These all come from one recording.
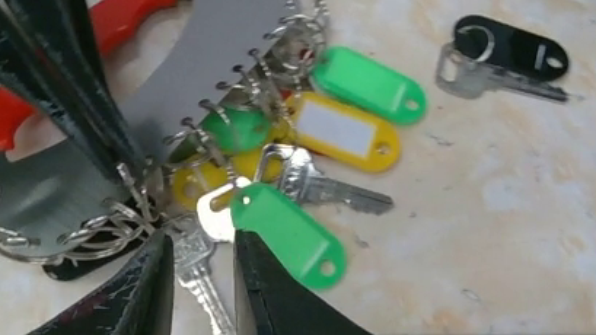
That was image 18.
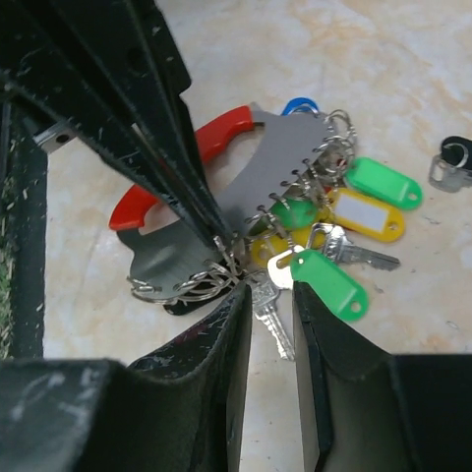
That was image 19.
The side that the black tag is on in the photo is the right.
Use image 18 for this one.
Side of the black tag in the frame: right.
